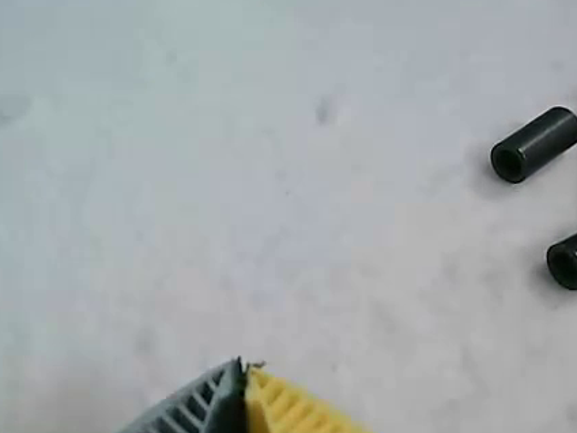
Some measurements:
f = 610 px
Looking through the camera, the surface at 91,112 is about 27.2 centimetres away.
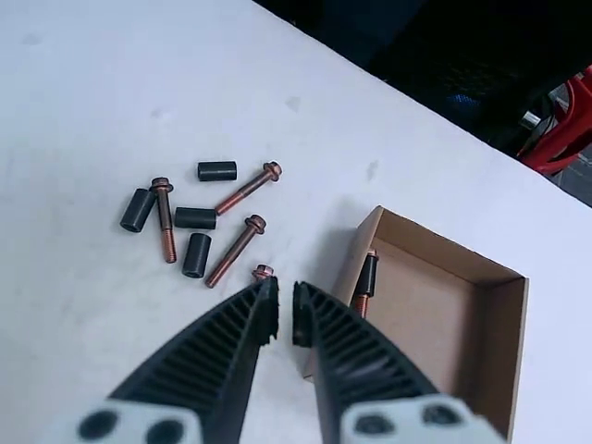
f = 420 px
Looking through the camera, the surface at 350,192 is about 41.7 centimetres away.
